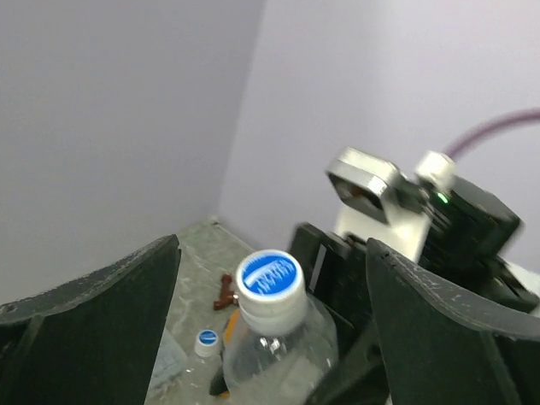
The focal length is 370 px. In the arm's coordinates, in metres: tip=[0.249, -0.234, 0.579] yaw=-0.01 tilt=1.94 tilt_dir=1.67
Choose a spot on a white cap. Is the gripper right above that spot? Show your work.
White cap: at (268, 272)
Where the gripper would land: (260, 281)
Gap right in the picture ≈ 0.003 m
Gap up in the picture ≈ 0.005 m
Picture right, in the arm's axes = (cos(yaw), sin(yaw)) = (cos(-0.01), sin(-0.01)) = (1.000, -0.010)
Picture up, in the arm's axes = (-sin(yaw), cos(yaw)) = (0.010, 1.000)
Move = gap right × picture right + gap up × picture up = 0.003 × (1.000, -0.010) + 0.005 × (0.010, 1.000) = (0.003, 0.005) m
Target = tip + move = (0.249, -0.234) + (0.003, 0.005) = (0.252, -0.229) m
Distance to move = √(0.003² + 0.005²) = 0.006 m
Lined up (within 0.02 m)? 0.006 < 0.02, so yes
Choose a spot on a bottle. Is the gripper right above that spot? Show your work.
Bottle: at (281, 349)
Where the gripper would land: (260, 281)
Gap right in the picture ≈ 0.018 m
Gap up in the picture ≈ -0.007 m
Picture right, in the arm's axes = (cos(yaw), sin(yaw)) = (cos(-0.01), sin(-0.01)) = (1.000, -0.010)
Picture up, in the arm's axes = (-sin(yaw), cos(yaw)) = (0.010, 1.000)
Move = gap right × picture right + gap up × picture up = 0.018 × (1.000, -0.010) + (-0.007) × (0.010, 1.000) = (0.018, -0.007) m
Target = tip + move = (0.249, -0.234) + (0.018, -0.007) = (0.267, -0.241) m
Distance to move = √(0.018² + (-0.007)²) = 0.019 m
Lined up (within 0.02 m)? 0.019 < 0.02, so yes
